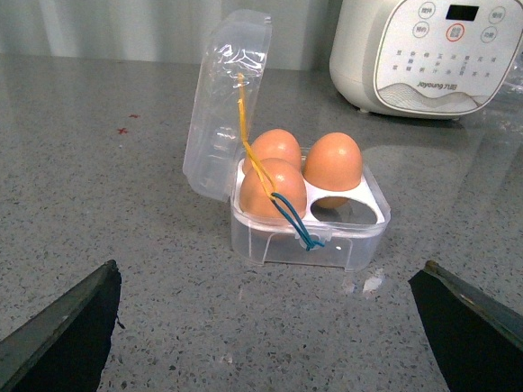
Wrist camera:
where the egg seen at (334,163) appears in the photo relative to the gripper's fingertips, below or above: above
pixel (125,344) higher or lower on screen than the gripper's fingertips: lower
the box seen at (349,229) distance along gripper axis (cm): 9.6
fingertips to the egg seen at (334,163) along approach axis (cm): 15.2
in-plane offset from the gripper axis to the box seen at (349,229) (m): right by 0.059, then down by 0.052
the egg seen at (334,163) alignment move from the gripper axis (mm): right by 61, then down by 35
